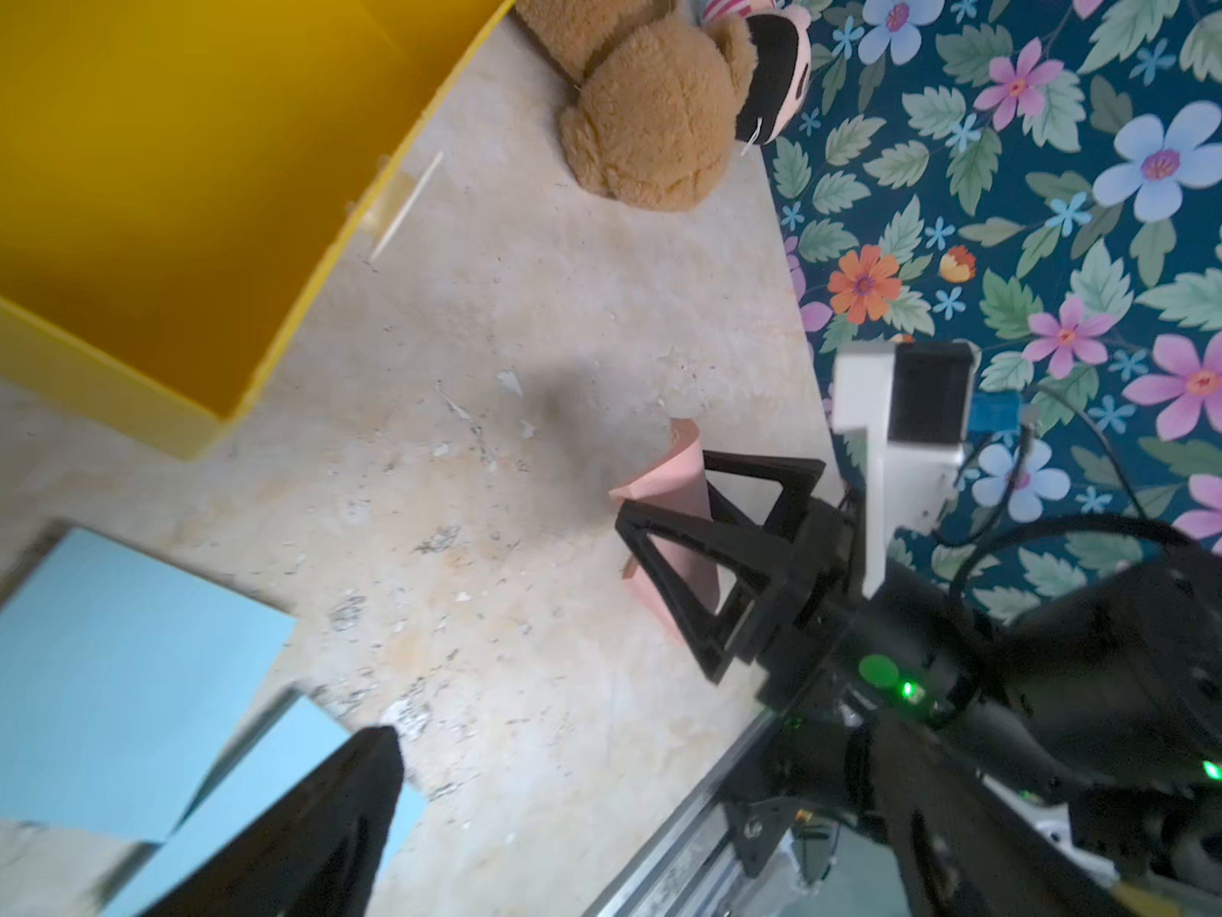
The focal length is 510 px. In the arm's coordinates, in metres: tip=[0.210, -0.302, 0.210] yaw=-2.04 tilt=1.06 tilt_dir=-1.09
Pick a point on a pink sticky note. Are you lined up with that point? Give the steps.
Pink sticky note: pixel (670, 485)
Going straight down, the gripper lands at: (324, 689)
Offset right in the picture ≈ 0.098 m
Offset up in the picture ≈ 0.083 m
Picture right, in the arm's axes = (cos(yaw), sin(yaw)) = (cos(-2.04), sin(-2.04)) = (-0.452, -0.892)
Picture up, in the arm's axes = (-sin(yaw), cos(yaw)) = (0.892, -0.452)
Move = offset right × picture right + offset up × picture up = 0.098 × (-0.452, -0.892) + 0.083 × (0.892, -0.452) = (0.030, -0.125) m
Target = tip + move = (0.210, -0.302) + (0.030, -0.125) = (0.240, -0.427) m
Distance to move = √(0.030² + (-0.125)²) = 0.129 m
Lined up (within 0.02 m)? 0.129 ≥ 0.02, so no
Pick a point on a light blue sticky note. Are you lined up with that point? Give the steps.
Light blue sticky note: pixel (100, 689)
Going straight down, the gripper lands at: (324, 689)
Offset right in the picture ≈ -0.071 m
Offset up in the picture ≈ 0.005 m
Picture right, in the arm's axes = (cos(yaw), sin(yaw)) = (cos(-2.04), sin(-2.04)) = (-0.452, -0.892)
Picture up, in the arm's axes = (-sin(yaw), cos(yaw)) = (0.892, -0.452)
Move = offset right × picture right + offset up × picture up = -0.071 × (-0.452, -0.892) + 0.005 × (0.892, -0.452) = (0.037, 0.061) m
Target = tip + move = (0.210, -0.302) + (0.037, 0.061) = (0.247, -0.241) m
Distance to move = √(0.037² + 0.061²) = 0.071 m
Lined up (within 0.02 m)? 0.071 ≥ 0.02, so no
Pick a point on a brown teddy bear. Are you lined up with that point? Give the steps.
Brown teddy bear: pixel (660, 74)
Going straight down, the gripper lands at: (324, 689)
Offset right in the picture ≈ 0.104 m
Offset up in the picture ≈ 0.348 m
Picture right, in the arm's axes = (cos(yaw), sin(yaw)) = (cos(-2.04), sin(-2.04)) = (-0.452, -0.892)
Picture up, in the arm's axes = (-sin(yaw), cos(yaw)) = (0.892, -0.452)
Move = offset right × picture right + offset up × picture up = 0.104 × (-0.452, -0.892) + 0.348 × (0.892, -0.452) = (0.263, -0.250) m
Target = tip + move = (0.210, -0.302) + (0.263, -0.250) = (0.473, -0.552) m
Distance to move = √(0.263² + (-0.250)²) = 0.363 m
Lined up (within 0.02 m)? 0.363 ≥ 0.02, so no
